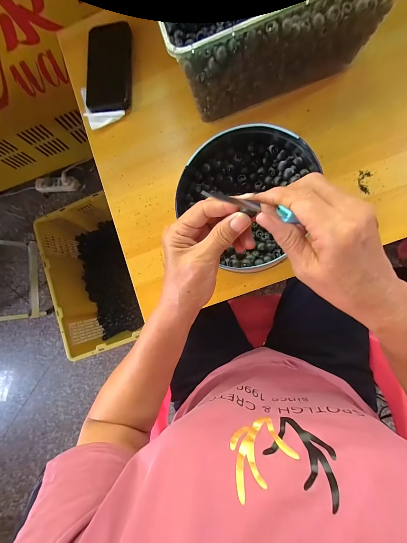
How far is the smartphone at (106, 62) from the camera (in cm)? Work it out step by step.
Edge pixels: (110, 23), (110, 112)
Real span parallel to the image plane ≈ 16.1 cm
Span in the image = 112 − 23 = 89 px
Focal length ≈ 230 px
Distance from the camera = focal length × real span ÷ span in the image = 230 × 16.1 ÷ 89 = 41.6 cm
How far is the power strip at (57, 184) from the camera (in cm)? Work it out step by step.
Edge pixels: (34, 185), (80, 183)
Real span parallel to the image plane ≈ 20.0 cm
Span in the image = √((80 − 34)² + (185 − 183)²) = 46 px
Distance from the camera = focal length × real span ÷ span in the image = 230 × 20.0 ÷ 46 = 100.0 cm
